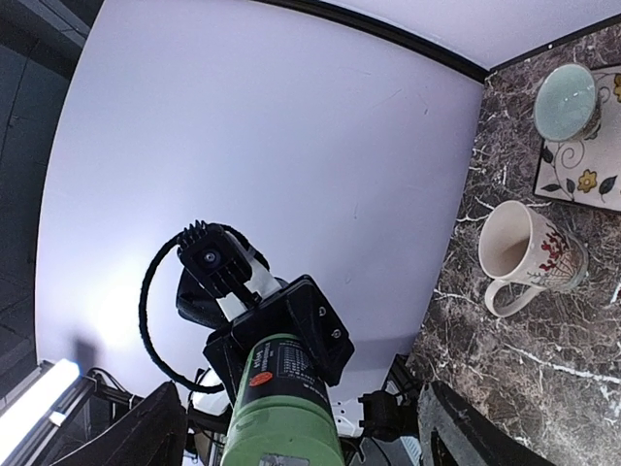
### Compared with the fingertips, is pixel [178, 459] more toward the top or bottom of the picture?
bottom

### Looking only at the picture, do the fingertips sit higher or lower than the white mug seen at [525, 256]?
lower

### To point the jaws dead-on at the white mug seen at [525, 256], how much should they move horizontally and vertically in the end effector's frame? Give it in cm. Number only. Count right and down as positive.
(23.2, 6.0)

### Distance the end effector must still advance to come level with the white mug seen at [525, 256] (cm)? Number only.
19.2

